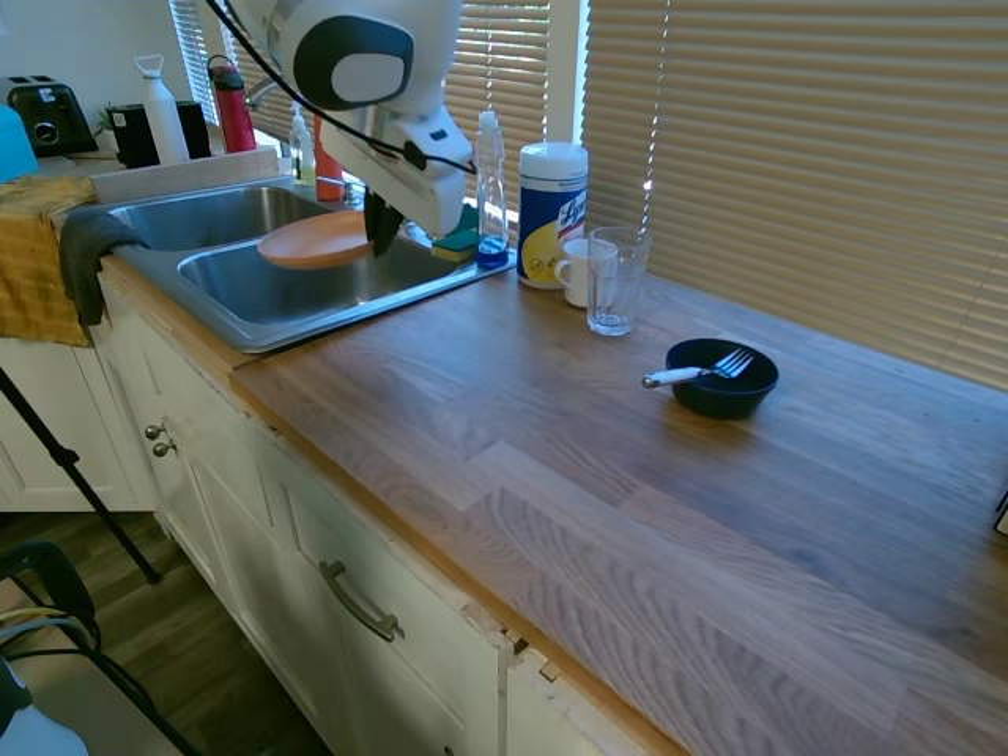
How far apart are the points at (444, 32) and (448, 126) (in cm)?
10.0
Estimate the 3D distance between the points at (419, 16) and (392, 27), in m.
0.030
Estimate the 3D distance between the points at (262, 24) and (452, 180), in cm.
21.8
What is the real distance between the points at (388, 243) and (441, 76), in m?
0.237
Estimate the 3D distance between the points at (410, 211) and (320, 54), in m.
0.210
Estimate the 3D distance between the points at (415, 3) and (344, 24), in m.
0.071
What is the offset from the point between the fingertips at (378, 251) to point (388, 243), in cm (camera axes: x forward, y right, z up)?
-1.3, 1.5, 0.7
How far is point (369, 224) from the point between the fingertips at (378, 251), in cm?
4.3
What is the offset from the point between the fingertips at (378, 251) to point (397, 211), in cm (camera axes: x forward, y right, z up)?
-6.7, 3.6, 3.3
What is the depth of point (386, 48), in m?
0.525
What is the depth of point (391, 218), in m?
0.736
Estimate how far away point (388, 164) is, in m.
0.684
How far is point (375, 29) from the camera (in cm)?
51.6
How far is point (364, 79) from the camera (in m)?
0.536
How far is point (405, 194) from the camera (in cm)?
68.6
